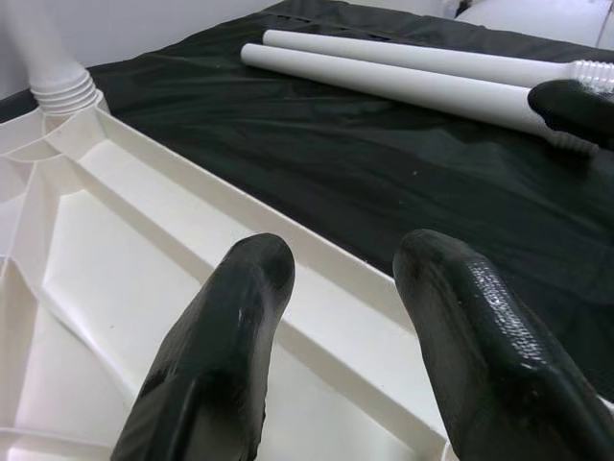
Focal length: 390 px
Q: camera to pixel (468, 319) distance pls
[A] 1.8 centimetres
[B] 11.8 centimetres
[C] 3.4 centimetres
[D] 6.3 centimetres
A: [D]
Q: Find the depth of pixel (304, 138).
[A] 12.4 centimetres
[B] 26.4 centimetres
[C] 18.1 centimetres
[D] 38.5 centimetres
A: [D]
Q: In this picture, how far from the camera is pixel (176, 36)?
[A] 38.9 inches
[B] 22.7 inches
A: [B]
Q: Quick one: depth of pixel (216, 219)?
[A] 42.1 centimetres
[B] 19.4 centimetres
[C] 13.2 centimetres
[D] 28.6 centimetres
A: [D]
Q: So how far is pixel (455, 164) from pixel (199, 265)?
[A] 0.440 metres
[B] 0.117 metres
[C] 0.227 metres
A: [C]
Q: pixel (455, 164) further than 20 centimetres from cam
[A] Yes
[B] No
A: [A]
